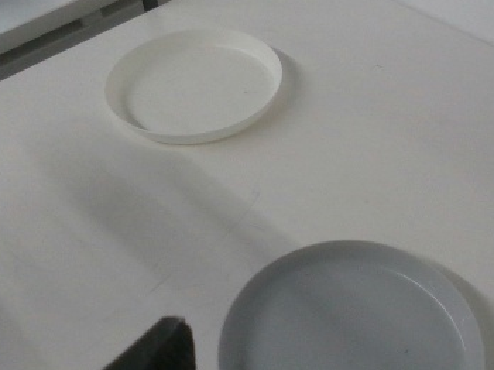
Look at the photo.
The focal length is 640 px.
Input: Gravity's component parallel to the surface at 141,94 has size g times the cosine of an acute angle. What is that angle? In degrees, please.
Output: 90 deg
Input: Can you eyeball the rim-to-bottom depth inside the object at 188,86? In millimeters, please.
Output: 16 mm
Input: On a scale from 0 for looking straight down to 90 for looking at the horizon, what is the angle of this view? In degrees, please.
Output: 45 deg
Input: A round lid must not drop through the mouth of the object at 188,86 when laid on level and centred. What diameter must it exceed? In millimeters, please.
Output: 168 mm
